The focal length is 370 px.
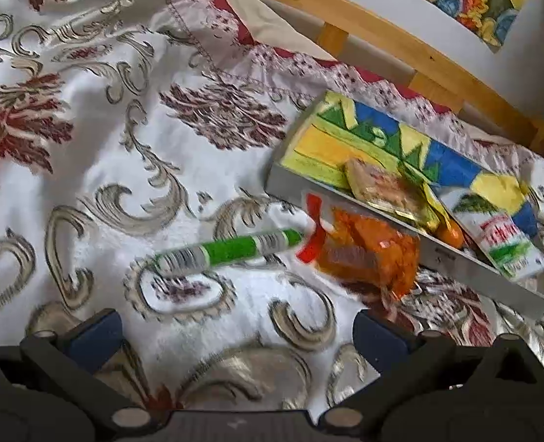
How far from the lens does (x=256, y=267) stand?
0.240 meters

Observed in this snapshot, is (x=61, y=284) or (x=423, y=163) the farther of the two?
(x=423, y=163)

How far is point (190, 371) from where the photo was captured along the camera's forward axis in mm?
151

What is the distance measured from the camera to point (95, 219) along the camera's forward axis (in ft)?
0.703

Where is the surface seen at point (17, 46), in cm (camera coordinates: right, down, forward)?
(-26.2, -18.8, 27.9)

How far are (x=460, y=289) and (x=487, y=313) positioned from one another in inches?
1.42

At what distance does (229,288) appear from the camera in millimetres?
197

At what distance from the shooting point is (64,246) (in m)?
0.174

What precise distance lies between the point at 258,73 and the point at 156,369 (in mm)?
487

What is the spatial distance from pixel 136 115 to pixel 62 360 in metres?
0.302

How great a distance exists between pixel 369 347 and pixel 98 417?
96 millimetres

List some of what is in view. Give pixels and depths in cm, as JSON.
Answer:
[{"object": "green-and-white stick packet", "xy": [230, 253], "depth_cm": 23.9}]

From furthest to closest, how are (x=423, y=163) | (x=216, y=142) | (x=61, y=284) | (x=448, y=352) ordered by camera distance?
1. (x=423, y=163)
2. (x=216, y=142)
3. (x=61, y=284)
4. (x=448, y=352)

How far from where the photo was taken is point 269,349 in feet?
0.564

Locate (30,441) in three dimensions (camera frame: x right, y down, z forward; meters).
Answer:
(-0.040, 0.037, 0.042)

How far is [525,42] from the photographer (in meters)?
0.564

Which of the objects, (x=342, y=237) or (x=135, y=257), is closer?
(x=135, y=257)

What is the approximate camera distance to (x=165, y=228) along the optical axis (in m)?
0.239
